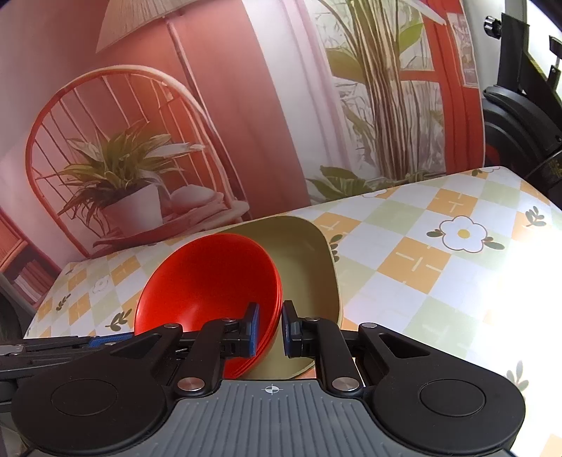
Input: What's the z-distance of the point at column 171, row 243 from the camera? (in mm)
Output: The depth of the point at column 171, row 243 is 406 mm.
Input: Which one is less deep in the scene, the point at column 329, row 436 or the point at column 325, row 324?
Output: Of the point at column 329, row 436 and the point at column 325, row 324, the one in front from the camera's view is the point at column 329, row 436.
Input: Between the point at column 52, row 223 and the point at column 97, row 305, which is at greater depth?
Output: Of the point at column 52, row 223 and the point at column 97, row 305, the more distant from the viewpoint is the point at column 52, row 223.
